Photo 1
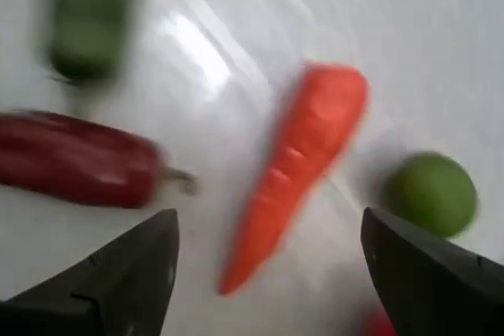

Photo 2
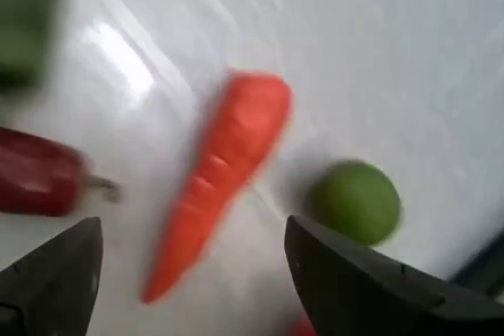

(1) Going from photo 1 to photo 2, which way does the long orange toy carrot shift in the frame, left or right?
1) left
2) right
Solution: 1
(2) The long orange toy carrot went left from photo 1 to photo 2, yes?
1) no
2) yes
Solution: 2
